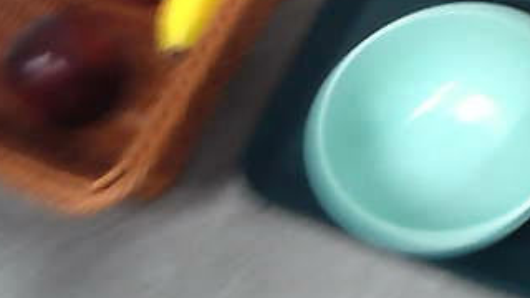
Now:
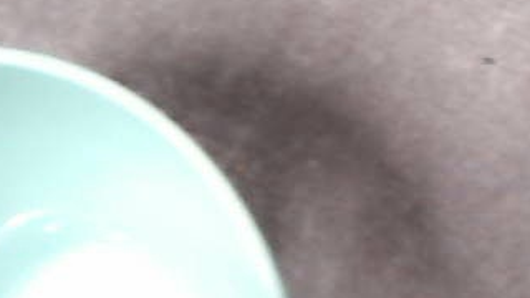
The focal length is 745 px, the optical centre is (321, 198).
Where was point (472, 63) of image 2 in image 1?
out of view
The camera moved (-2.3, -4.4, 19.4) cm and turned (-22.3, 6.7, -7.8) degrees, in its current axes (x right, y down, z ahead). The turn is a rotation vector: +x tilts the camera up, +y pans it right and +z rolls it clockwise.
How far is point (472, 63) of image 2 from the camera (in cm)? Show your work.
Match in image 1: out of view, so can't triangulate
Estimated depth ≈ 16.3 cm
